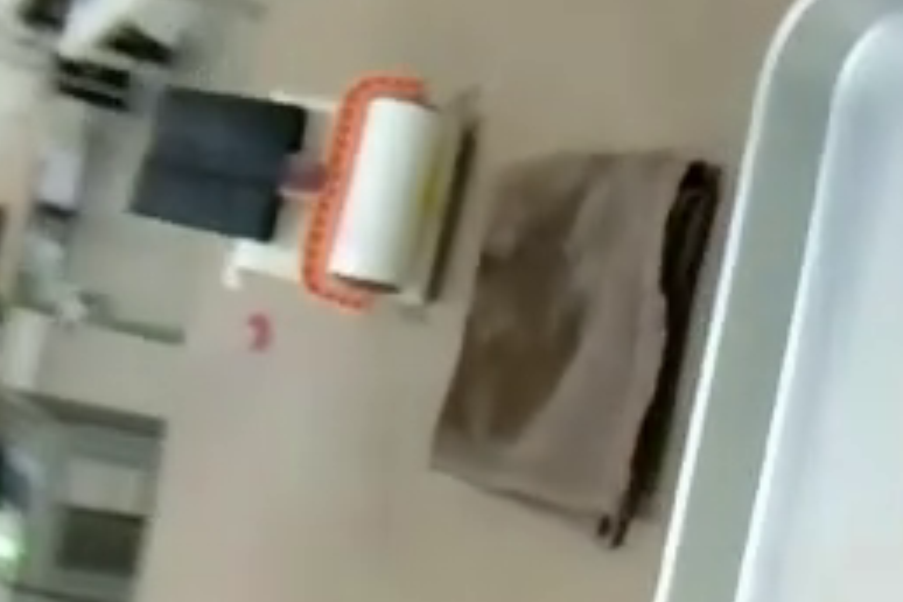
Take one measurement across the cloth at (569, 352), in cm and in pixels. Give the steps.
Real size ≈ 16.3 cm
Edges: (534, 501), (617, 154)
Size in pixels = √((617 − 534)² + (501 − 154)²) = 357 px
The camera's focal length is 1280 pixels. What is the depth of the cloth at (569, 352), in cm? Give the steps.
Depth = focal length × real size / size in pixels = 1280 × 16.3 / 357 = 58.4 cm
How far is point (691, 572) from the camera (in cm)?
46.4
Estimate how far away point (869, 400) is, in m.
0.438
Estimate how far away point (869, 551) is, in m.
0.425
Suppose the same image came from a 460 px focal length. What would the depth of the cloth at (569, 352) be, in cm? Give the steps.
Depth = focal length × real size / size in pixels = 460 × 16.3 / 357 = 21.0 cm
